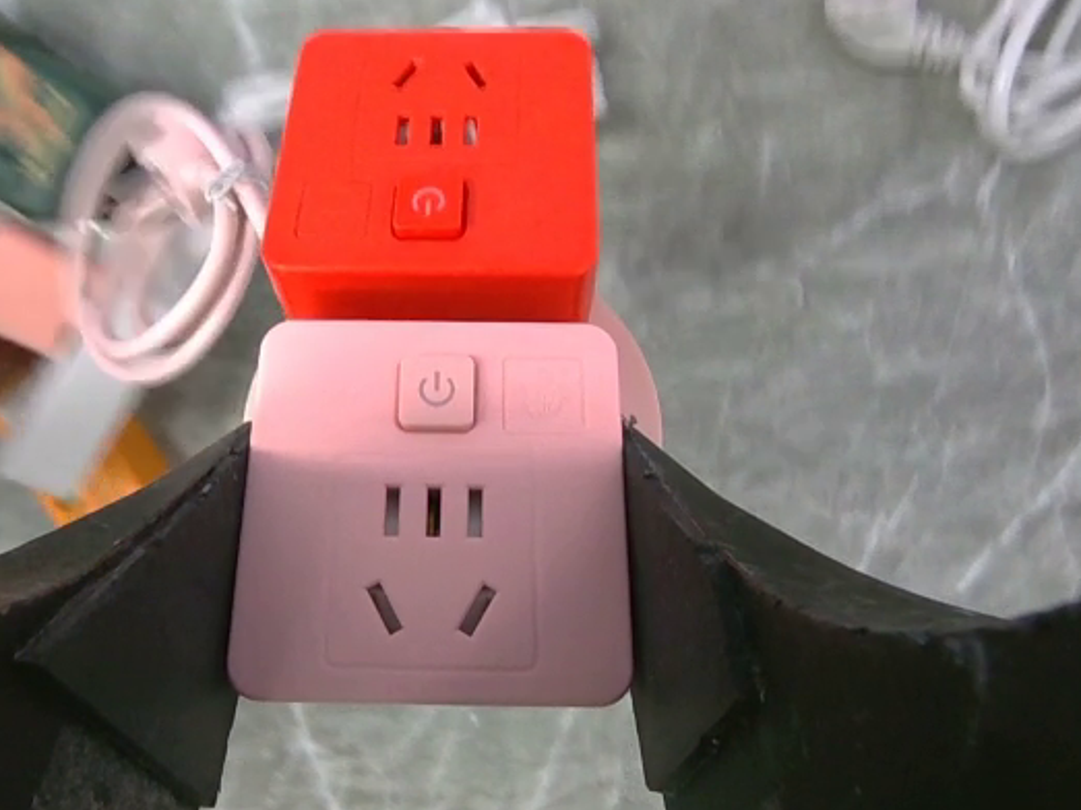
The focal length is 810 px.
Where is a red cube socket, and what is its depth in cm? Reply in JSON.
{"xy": [430, 172], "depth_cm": 14.1}
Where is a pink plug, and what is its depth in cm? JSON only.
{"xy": [7, 286], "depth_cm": 30.7}
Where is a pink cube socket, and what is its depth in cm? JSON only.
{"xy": [435, 544], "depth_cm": 12.6}
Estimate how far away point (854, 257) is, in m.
0.362
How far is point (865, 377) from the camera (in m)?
0.367
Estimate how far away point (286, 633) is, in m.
0.122
